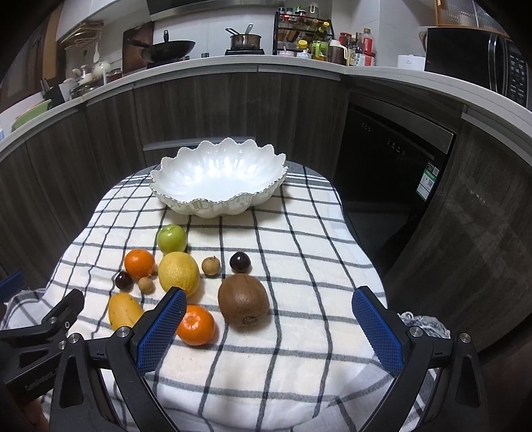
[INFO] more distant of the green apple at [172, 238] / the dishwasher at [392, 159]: the dishwasher
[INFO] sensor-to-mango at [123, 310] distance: 18 cm
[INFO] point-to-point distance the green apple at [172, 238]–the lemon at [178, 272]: 8 cm
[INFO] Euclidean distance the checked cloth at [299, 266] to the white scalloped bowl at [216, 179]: 30 cm
